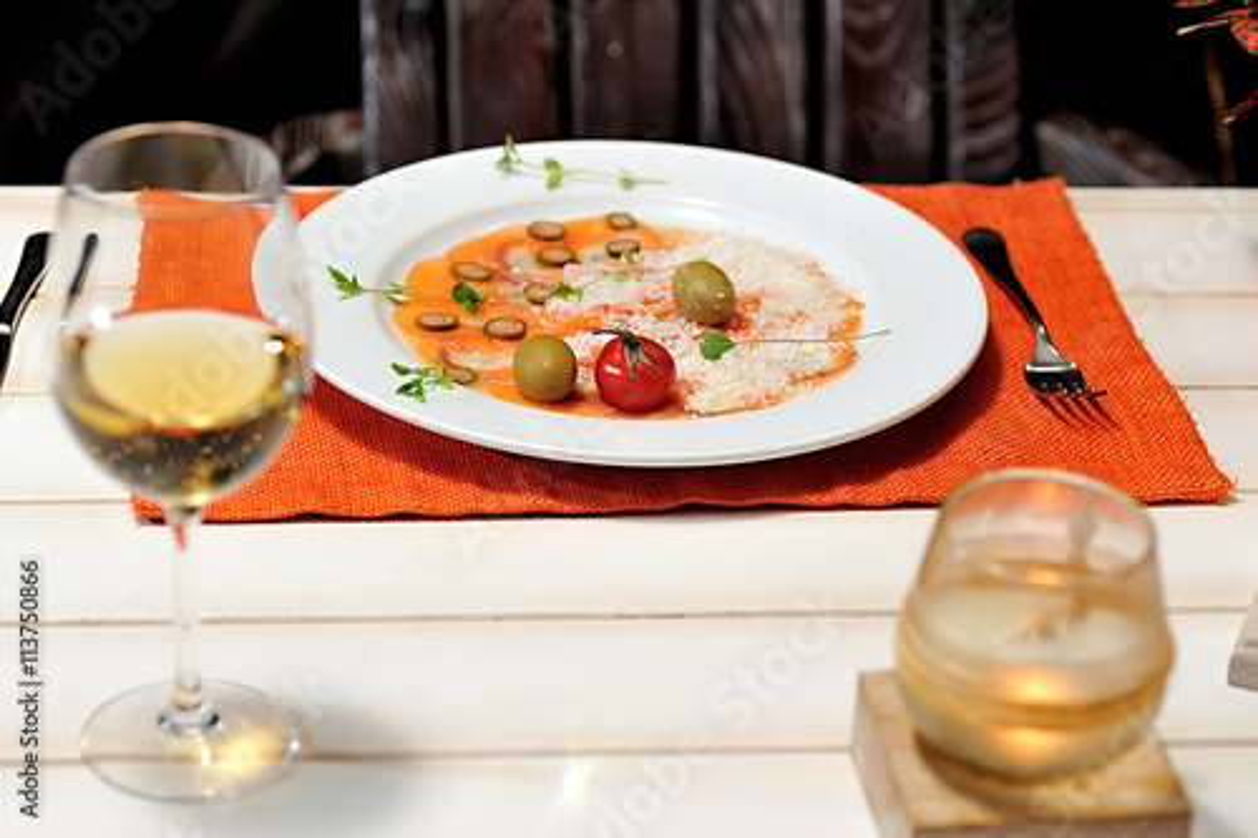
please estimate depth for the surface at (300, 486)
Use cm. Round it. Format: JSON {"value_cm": 93}
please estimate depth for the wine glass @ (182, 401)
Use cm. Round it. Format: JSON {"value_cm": 75}
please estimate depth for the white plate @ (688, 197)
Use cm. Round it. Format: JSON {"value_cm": 115}
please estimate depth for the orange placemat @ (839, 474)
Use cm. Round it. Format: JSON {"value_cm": 96}
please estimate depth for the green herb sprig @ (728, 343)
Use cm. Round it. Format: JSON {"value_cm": 100}
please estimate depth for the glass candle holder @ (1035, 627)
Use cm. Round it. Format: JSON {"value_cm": 74}
